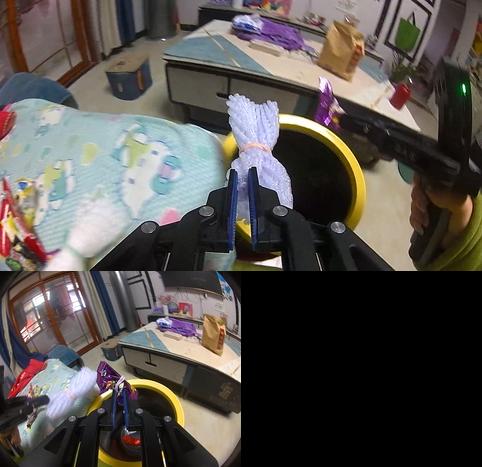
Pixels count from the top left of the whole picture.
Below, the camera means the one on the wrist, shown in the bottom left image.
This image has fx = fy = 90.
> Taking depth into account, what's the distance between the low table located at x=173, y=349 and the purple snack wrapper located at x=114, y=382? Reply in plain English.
I get 54cm.
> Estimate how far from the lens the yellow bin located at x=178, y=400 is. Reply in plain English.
The yellow bin located at x=178, y=400 sits about 20cm away.
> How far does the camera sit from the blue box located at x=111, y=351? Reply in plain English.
It's 129cm away.
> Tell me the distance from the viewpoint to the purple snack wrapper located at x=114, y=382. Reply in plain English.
Roughly 13cm from the viewpoint.
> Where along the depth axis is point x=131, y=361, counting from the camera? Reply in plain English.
I'd estimate 88cm.
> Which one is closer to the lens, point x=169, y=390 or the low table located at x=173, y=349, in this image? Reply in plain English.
That's point x=169, y=390.
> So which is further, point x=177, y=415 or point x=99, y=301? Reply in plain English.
Point x=99, y=301, by depth.
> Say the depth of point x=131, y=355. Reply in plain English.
Point x=131, y=355 sits about 81cm away.
